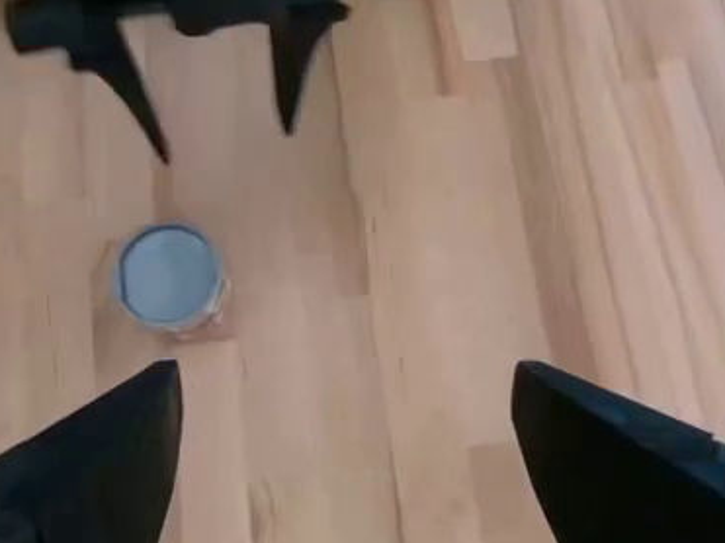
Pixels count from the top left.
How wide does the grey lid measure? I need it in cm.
About 6.0 centimeters, judging by the image.
